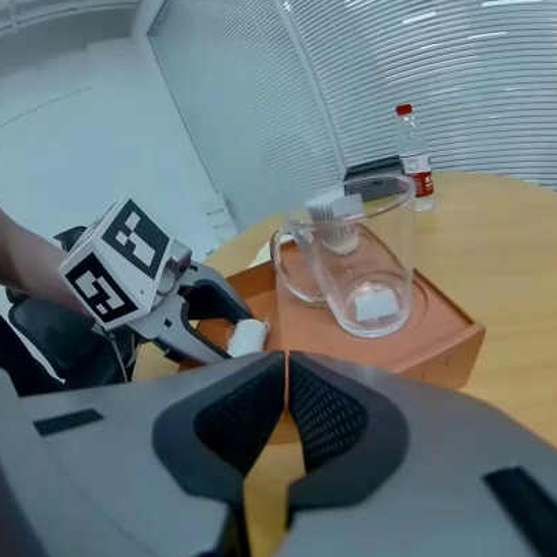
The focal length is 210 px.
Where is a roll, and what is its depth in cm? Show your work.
Position in the image: (249, 336)
Opposite edges: (231, 334), (264, 344)
Size in the image = sqrt((264 - 231)**2 + (344 - 334)**2) = 34 px
Physical size ~ 4.1 cm
Depth = focal length * physical size / size in the image = 210 * 4.1 / 34 = 25.3 cm
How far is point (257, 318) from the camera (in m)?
0.303
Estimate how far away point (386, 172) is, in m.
0.569
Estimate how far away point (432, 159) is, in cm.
67.8
